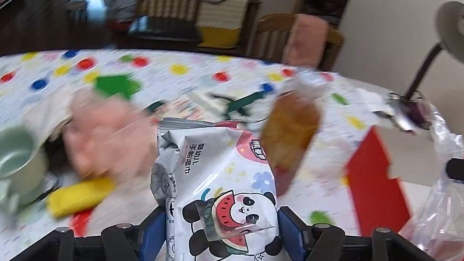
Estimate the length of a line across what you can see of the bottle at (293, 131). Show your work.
Actual size ≈ 5.6 cm
Endpoints: (267, 119), (311, 140)
Size in the image = √((311 - 267)² + (140 - 119)²) = 49 px
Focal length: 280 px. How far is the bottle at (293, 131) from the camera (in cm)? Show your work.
Distance from the camera = focal length × actual size / size in the image = 280 × 5.6 / 49 = 32.0 cm
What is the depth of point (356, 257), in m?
0.082
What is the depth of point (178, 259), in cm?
11.6
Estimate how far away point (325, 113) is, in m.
0.580
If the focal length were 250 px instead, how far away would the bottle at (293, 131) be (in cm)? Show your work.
Distance from the camera = focal length × actual size / size in the image = 250 × 5.6 / 49 = 28.6 cm
